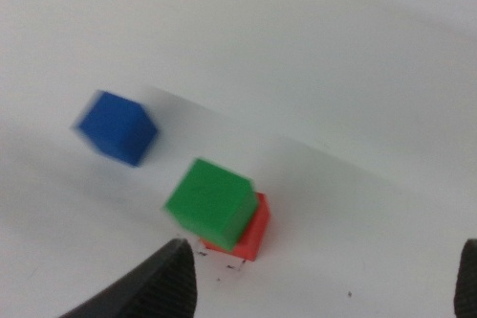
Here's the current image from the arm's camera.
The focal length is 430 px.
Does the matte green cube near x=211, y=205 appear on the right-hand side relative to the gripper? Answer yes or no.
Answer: no
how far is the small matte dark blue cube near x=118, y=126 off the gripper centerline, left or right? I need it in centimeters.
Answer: 18.8 cm to the left
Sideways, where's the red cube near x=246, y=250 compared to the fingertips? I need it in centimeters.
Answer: 5.8 cm to the left
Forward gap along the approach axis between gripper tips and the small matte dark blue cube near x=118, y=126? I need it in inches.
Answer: roughly 12.1 in
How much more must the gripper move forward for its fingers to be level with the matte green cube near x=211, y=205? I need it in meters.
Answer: roughly 0.199 m
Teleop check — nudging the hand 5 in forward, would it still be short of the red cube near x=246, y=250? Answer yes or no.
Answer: yes
